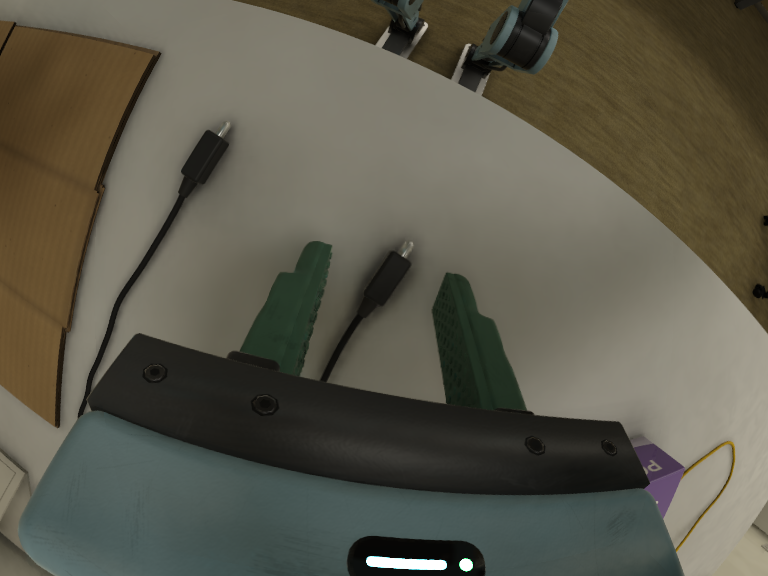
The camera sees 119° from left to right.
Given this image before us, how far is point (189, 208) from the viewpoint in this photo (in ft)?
0.610

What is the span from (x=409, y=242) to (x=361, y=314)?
4.5 centimetres

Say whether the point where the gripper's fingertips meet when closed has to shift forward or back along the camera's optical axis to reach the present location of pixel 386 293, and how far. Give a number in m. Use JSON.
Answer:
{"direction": "forward", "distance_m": 0.037}

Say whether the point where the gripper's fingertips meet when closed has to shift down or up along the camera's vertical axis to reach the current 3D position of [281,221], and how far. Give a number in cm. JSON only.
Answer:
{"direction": "up", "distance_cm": 3.2}

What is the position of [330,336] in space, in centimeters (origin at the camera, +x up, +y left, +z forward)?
(-2.7, 3.0, 20.4)

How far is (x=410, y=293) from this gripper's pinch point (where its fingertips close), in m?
0.053

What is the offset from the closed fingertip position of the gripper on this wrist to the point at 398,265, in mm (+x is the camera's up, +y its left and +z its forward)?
(8, -7, 35)

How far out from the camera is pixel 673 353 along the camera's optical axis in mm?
229

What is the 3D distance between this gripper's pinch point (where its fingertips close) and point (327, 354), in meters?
0.074

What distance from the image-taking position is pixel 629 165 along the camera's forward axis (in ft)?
3.173

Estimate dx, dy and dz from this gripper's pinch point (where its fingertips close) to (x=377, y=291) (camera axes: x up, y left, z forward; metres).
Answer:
(-0.006, 0.004, 0.036)

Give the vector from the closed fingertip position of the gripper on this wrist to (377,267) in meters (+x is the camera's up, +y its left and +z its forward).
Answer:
(0.007, 0.004, 0.047)

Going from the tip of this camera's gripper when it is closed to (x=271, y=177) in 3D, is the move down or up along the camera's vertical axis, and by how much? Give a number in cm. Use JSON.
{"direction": "up", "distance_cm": 5.6}

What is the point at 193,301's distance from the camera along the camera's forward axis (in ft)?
0.637

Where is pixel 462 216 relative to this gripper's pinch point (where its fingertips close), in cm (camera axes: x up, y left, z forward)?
(3.6, -4.3, 4.7)

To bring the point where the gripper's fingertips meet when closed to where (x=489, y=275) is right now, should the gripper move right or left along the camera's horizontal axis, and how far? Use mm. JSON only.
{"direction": "right", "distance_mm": 60}

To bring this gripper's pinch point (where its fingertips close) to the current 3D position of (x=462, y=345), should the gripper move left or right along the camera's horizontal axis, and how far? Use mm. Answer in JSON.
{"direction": "right", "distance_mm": 24}

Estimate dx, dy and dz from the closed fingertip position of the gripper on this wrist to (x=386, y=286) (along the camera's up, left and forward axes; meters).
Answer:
(-0.003, -0.001, 0.036)

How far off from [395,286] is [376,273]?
12 mm
